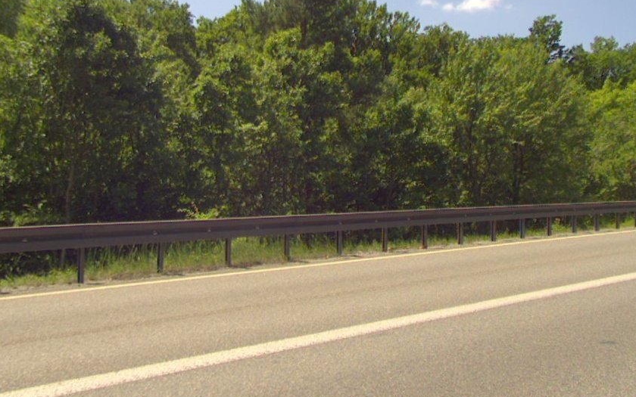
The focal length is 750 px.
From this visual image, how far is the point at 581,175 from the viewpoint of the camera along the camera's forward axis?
121 feet

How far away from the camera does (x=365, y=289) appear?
9.69 m

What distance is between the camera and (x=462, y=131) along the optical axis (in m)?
29.5

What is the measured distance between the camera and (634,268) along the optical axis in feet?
41.3

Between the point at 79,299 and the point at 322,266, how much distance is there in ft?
14.6

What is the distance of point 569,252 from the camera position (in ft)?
48.3

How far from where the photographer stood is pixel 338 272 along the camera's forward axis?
36.9 feet

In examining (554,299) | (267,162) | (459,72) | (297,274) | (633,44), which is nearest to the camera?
(554,299)

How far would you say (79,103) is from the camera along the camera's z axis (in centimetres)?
1930

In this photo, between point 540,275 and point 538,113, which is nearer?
point 540,275

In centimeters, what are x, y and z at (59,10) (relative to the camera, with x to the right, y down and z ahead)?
(-623, -436, 1747)

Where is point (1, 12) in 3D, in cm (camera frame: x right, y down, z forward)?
(-953, -538, 2162)

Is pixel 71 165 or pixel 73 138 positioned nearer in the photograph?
pixel 71 165

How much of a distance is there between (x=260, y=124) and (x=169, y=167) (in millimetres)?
2737

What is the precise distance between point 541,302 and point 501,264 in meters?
3.45

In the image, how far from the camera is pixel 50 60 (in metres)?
18.8

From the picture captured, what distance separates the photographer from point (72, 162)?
1786cm

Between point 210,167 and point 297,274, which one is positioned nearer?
point 297,274

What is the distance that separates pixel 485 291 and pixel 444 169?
63.5ft

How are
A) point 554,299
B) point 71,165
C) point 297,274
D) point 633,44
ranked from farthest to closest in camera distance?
1. point 633,44
2. point 71,165
3. point 297,274
4. point 554,299

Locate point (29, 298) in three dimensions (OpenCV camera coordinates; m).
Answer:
(-3.31, 1.11, 8.38)

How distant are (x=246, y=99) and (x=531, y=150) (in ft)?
51.2

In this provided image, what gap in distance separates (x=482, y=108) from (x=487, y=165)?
2.16 m
